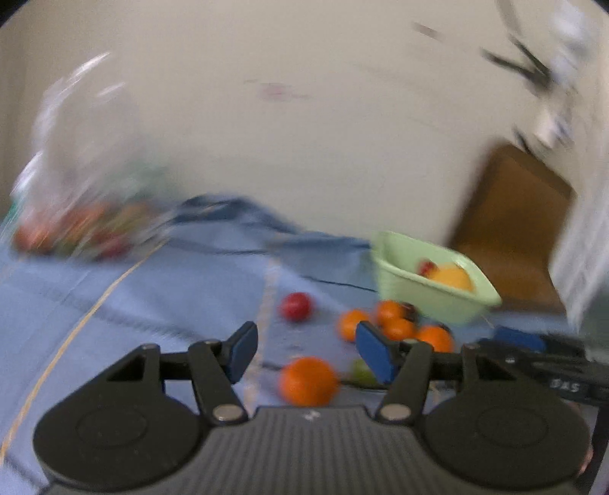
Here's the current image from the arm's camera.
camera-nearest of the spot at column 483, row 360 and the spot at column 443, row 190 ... spot at column 483, row 360
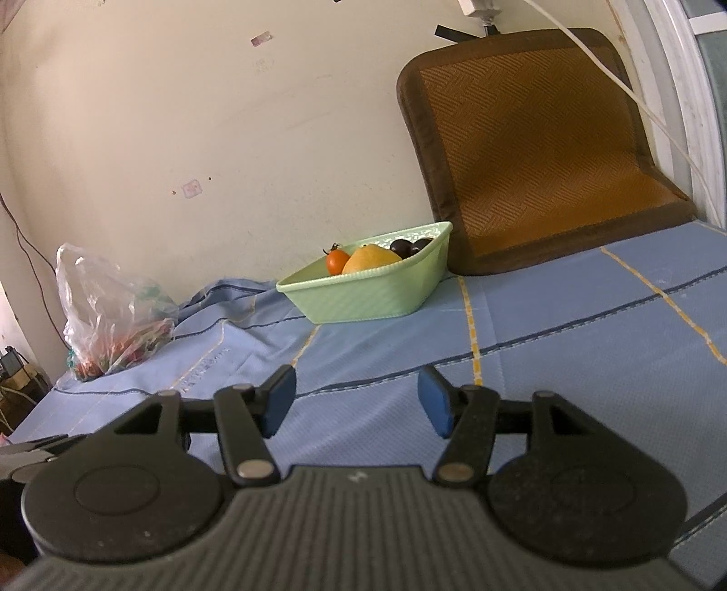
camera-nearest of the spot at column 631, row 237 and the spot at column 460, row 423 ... spot at column 460, row 423
